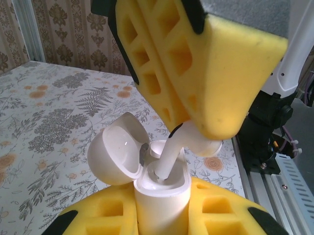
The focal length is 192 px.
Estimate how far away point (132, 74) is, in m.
0.094
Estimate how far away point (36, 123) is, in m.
0.435
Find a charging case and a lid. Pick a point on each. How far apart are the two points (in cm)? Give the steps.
Charging case: at (162, 200), depth ≈ 6.1 cm
Lid: at (115, 154), depth ≈ 6.5 cm
Offset in the image plane ≈ 2.1 cm
Depth offset = 6.5 - 6.1 = 0.4 cm
Distance = √(offset in the image plane² + depth offset²) = √(2.1² + 0.4²) = 2.1 cm
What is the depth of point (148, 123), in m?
0.480
